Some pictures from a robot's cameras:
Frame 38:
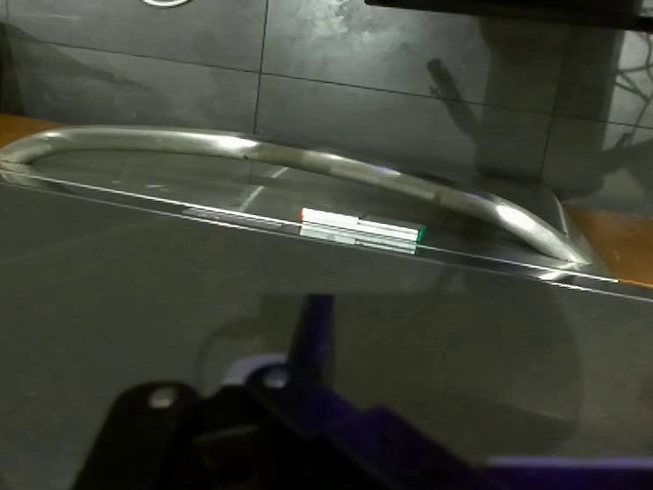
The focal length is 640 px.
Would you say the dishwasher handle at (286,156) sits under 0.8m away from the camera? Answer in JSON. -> {"answer": true}
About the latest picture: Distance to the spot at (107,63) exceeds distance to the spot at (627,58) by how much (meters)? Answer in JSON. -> {"answer_m": 0.29}
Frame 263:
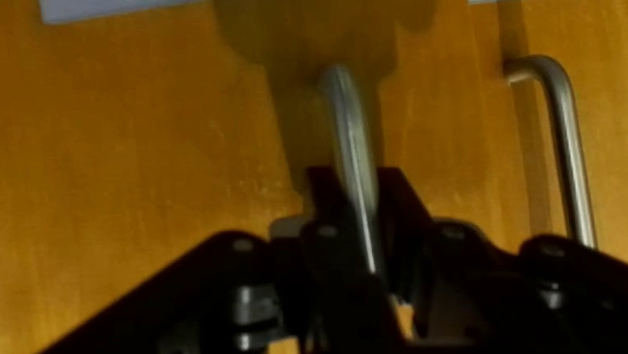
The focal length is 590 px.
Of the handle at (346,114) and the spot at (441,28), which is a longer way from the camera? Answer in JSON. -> {"answer": "spot at (441,28)"}
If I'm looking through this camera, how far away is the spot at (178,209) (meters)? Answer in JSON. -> {"answer_m": 0.19}
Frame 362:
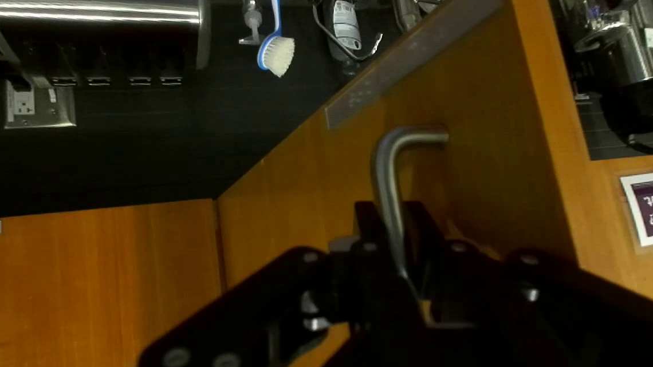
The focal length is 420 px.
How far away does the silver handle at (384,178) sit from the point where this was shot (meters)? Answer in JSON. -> {"answer_m": 0.15}
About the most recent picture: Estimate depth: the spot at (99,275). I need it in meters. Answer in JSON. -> {"answer_m": 0.45}
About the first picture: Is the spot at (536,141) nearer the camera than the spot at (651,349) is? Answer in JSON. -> {"answer": false}
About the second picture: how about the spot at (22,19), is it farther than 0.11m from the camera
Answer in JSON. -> {"answer": true}
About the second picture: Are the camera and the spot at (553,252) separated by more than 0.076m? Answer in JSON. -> {"answer": true}
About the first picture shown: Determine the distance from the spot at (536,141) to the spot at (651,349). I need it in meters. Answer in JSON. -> {"answer_m": 0.93}
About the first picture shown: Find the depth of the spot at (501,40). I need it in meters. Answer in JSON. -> {"answer_m": 1.25}
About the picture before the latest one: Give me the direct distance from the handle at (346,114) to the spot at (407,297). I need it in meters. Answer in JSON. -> {"answer_m": 0.05}
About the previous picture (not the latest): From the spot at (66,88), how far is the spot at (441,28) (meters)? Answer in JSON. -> {"answer_m": 0.12}
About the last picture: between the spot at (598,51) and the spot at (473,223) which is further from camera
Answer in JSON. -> {"answer": "spot at (598,51)"}
